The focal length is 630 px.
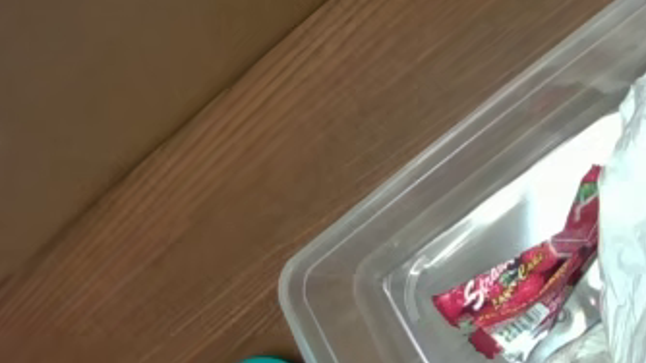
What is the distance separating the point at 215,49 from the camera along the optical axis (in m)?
0.455

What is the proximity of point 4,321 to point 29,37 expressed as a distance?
12.16 inches

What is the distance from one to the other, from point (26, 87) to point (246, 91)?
0.477 ft

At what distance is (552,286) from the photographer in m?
0.322

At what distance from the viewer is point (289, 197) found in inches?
17.92

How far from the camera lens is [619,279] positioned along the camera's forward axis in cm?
29.1

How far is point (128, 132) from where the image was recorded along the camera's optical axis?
1.611 feet

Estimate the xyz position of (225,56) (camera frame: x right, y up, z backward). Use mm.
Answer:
(-68, 90, -467)

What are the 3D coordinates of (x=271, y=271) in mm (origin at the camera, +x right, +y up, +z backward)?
(-35, -64, -454)

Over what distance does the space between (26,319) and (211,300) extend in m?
0.197

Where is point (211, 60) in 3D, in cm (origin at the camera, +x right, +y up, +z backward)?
(-7.7, 8.6, -46.5)

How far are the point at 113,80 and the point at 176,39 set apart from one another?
0.050 metres

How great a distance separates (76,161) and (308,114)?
177mm

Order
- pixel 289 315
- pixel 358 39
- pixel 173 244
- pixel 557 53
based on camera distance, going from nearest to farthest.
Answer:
1. pixel 557 53
2. pixel 289 315
3. pixel 358 39
4. pixel 173 244

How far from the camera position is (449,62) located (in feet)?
1.338

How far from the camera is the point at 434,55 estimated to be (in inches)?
16.30

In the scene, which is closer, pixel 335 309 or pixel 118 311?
pixel 335 309

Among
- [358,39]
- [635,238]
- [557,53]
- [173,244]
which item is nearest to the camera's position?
[557,53]

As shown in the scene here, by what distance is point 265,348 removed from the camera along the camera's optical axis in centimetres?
44.8

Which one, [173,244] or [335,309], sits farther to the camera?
[173,244]

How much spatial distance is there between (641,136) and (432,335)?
17.5 cm

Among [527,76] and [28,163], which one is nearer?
[527,76]

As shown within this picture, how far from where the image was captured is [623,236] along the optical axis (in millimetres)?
289
